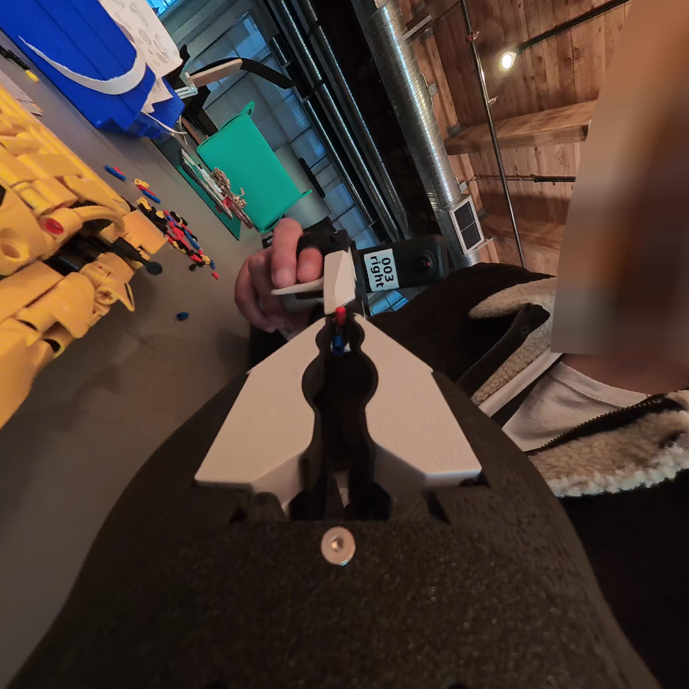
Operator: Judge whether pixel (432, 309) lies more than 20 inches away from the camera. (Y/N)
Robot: N.
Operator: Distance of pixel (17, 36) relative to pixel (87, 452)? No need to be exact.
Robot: 19 inches.
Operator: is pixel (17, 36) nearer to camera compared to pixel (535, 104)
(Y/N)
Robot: Y.
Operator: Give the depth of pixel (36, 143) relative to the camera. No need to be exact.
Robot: 4 inches.
